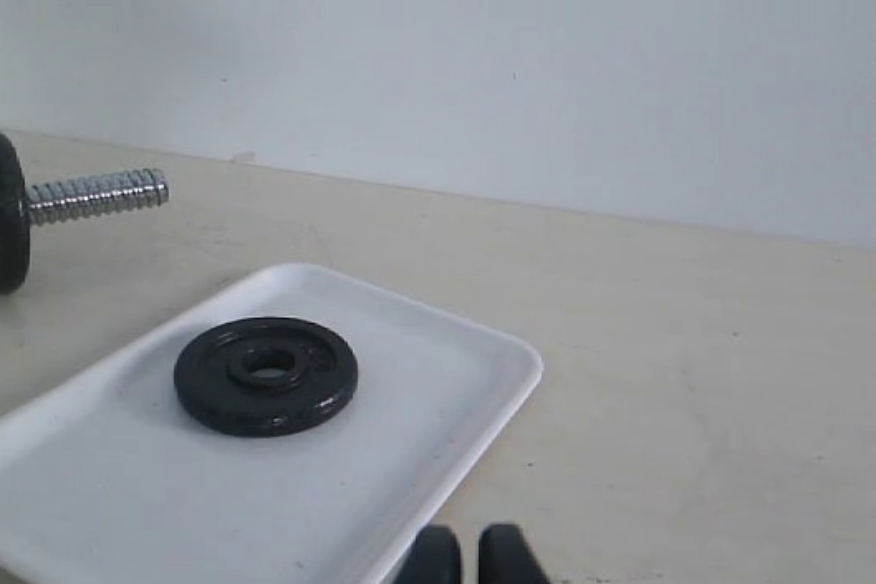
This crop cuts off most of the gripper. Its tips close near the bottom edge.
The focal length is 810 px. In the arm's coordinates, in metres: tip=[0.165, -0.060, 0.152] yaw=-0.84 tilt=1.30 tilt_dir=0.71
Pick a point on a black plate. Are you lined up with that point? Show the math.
Black plate: at (265, 376)
Where the gripper would land if lowered straight down: below the image
Offset right in the image: about -0.096 m
Offset up in the image: about 0.272 m
Image right, in the arm's axes = (cos(yaw), sin(yaw)) = (cos(-0.84), sin(-0.84)) = (0.667, -0.745)
Image up, in the arm's axes = (-sin(yaw), cos(yaw)) = (0.745, 0.667)
Move = offset right * image right + offset up * image up = -0.096 * (0.667, -0.745) + 0.272 * (0.745, 0.667) = (0.139, 0.253) m
New position = tip + move = (0.165, -0.060) + (0.139, 0.253) = (0.304, 0.193) m
Distance to move = sqrt(0.139^2 + 0.253^2) = 0.289 m
Lined up (within 0.02 m)? 0.289 >= 0.02, so no
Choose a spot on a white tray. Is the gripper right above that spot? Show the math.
White tray: at (103, 546)
Where the gripper would land if lowered straight down: below the image
Offset right in the image: about -0.135 m
Offset up in the image: about 0.149 m
Image right, in the arm's axes = (cos(yaw), sin(yaw)) = (cos(-0.84), sin(-0.84)) = (0.667, -0.745)
Image up, in the arm's axes = (-sin(yaw), cos(yaw)) = (0.745, 0.667)
Move = offset right * image right + offset up * image up = -0.135 * (0.667, -0.745) + 0.149 * (0.745, 0.667) = (0.021, 0.200) m
New position = tip + move = (0.165, -0.060) + (0.021, 0.200) = (0.186, 0.140) m
Distance to move = sqrt(0.021^2 + 0.200^2) = 0.201 m
Lined up (within 0.02 m)? 0.201 >= 0.02, so no
